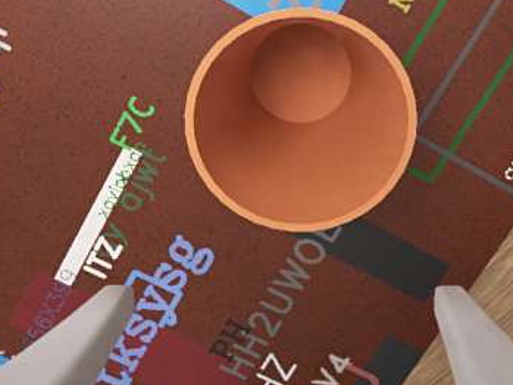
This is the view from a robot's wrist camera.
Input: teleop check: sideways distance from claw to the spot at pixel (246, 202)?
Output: 2.2cm to the left
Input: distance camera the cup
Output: 32.5cm
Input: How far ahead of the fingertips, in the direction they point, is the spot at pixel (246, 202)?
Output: 9.2cm
